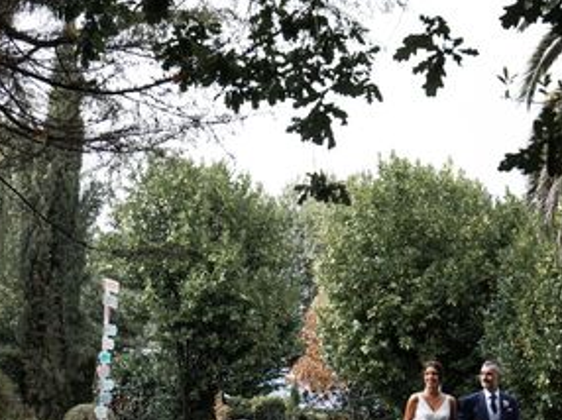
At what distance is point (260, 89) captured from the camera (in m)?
7.34

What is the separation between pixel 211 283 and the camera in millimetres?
42641

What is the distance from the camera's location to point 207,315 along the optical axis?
1690 inches

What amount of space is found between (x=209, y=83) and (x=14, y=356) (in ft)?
106

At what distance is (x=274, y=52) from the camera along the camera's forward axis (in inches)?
296

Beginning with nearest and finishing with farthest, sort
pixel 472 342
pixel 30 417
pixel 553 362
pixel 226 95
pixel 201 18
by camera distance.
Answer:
1. pixel 226 95
2. pixel 201 18
3. pixel 30 417
4. pixel 553 362
5. pixel 472 342

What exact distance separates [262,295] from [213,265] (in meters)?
2.39

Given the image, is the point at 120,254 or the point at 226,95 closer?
the point at 226,95

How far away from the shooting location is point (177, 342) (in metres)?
43.3

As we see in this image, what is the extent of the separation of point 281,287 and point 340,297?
31.1 feet

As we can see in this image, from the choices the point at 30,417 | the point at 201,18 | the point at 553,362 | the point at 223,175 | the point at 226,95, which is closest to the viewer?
the point at 226,95

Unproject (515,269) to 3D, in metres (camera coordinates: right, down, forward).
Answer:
(6.44, 1.68, 30.38)

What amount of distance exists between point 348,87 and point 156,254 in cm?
336

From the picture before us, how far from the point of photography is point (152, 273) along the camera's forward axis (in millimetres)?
43380

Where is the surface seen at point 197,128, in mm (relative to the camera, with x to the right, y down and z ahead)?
(-735, -710, 9534)

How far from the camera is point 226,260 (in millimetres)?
42745

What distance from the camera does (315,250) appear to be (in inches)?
2641

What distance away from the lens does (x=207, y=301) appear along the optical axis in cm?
4316

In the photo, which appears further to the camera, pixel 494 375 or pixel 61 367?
pixel 61 367

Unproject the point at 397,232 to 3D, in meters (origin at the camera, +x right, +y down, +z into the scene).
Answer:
(3.96, 0.80, 37.38)

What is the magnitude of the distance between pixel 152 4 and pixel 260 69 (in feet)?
3.23

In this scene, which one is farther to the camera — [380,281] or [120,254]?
[380,281]

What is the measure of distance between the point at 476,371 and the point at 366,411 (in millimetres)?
8449
